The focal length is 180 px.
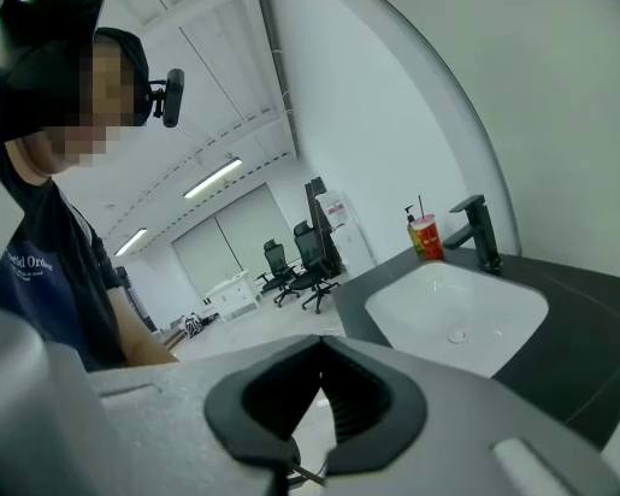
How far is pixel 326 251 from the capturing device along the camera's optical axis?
9.999 ft

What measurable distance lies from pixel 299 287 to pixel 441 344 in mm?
2013

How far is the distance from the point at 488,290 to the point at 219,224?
4481 mm

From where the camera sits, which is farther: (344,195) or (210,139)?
(210,139)

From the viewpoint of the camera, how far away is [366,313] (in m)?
0.49

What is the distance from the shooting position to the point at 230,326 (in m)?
3.15

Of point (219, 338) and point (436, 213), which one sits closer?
point (436, 213)

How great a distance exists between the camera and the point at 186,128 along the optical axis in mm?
1764

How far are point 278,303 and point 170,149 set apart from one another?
2.87 metres

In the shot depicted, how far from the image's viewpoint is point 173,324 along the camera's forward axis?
4.02 m

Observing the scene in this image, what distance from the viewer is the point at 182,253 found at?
3.97 metres

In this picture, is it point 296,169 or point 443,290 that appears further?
point 296,169

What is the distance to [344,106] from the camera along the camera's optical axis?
866mm

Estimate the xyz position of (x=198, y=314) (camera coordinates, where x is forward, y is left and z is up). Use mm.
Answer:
(4048, 2794, -1648)

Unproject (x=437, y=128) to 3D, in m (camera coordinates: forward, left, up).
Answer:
(0.407, -0.371, 0.357)

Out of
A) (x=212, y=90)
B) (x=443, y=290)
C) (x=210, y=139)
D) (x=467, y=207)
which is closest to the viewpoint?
(x=467, y=207)

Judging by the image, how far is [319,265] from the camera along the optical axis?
2194 millimetres

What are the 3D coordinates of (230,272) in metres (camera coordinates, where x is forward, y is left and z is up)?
(4.061, 1.842, -0.569)

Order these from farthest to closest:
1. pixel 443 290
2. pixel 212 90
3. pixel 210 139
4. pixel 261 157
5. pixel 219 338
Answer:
pixel 261 157 > pixel 219 338 > pixel 210 139 > pixel 212 90 > pixel 443 290

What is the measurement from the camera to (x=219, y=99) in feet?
5.34

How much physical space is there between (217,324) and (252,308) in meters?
0.93

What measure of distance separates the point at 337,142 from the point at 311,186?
1.69m

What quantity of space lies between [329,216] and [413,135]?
4.801ft
